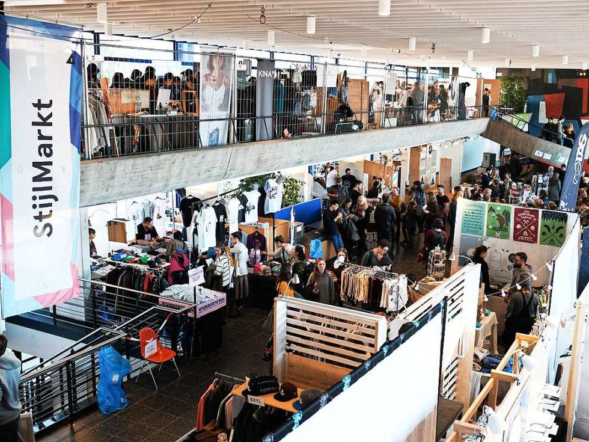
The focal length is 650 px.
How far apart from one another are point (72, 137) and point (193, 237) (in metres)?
5.91

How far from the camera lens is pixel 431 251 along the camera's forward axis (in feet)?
34.1

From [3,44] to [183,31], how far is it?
31.3ft

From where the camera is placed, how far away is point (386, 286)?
8.80 metres

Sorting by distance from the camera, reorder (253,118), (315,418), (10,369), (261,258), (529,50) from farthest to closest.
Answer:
(529,50) > (261,258) > (253,118) > (10,369) > (315,418)

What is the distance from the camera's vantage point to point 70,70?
5886mm

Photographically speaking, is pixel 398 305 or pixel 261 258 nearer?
pixel 398 305

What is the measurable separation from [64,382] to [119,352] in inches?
38.4

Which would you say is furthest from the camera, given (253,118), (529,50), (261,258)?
(529,50)

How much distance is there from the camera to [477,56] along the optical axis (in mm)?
20906

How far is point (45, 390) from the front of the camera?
8054mm

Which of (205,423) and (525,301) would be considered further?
(525,301)

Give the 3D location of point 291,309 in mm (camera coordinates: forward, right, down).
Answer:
(5129, -26, 702)

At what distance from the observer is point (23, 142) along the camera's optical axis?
5557 millimetres

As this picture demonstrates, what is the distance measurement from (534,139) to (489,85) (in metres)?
4.69

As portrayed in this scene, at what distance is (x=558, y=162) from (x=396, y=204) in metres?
9.25

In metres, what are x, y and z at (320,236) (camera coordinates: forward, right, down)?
(14.36, 0.58, 0.35)

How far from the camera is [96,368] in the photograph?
29.0ft

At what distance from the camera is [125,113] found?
8.57 meters

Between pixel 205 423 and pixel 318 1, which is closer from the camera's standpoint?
pixel 205 423

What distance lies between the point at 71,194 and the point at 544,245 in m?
7.73

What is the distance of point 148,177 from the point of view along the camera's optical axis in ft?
27.3

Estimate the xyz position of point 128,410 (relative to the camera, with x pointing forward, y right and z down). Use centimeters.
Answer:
(781, -201, 229)
